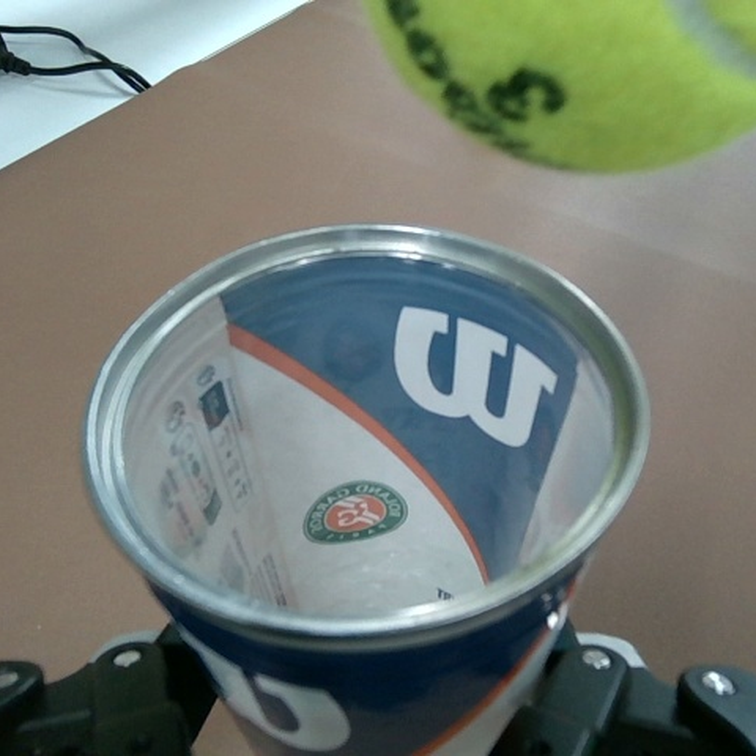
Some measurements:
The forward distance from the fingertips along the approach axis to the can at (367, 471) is 0.5cm.
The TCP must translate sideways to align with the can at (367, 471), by 0.3cm left.
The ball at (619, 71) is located 13.8cm from the end effector's fingertips.
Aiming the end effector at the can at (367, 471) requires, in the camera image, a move up.
